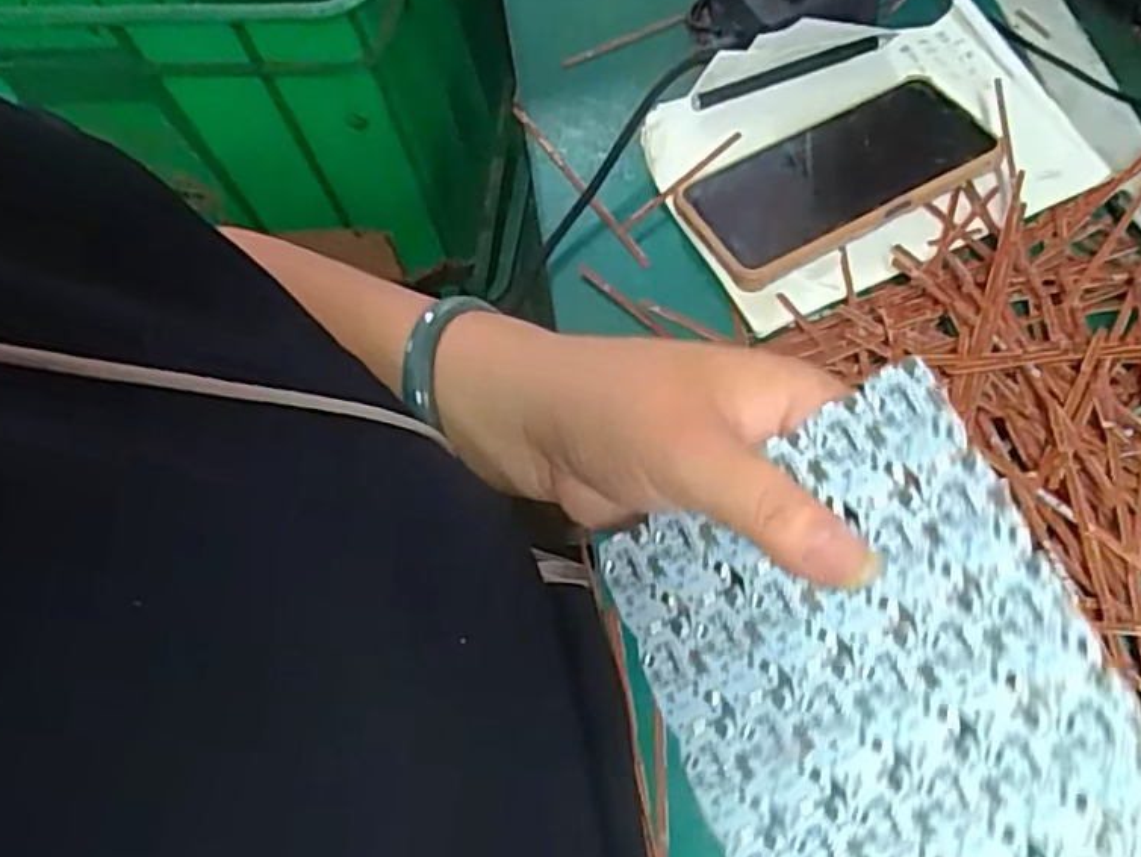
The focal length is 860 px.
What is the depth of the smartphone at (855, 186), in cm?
44.7
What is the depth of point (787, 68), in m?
0.486
